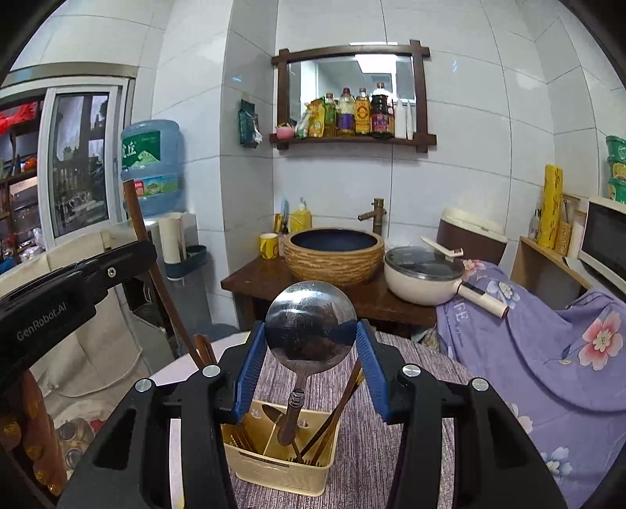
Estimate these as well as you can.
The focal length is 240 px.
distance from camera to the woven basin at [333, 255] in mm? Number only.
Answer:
753
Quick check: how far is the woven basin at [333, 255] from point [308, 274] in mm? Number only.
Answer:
119
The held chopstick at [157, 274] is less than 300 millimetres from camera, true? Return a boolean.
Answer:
true
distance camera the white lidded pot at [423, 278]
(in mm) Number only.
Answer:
650
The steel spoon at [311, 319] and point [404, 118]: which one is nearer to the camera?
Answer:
steel spoon at [311, 319]
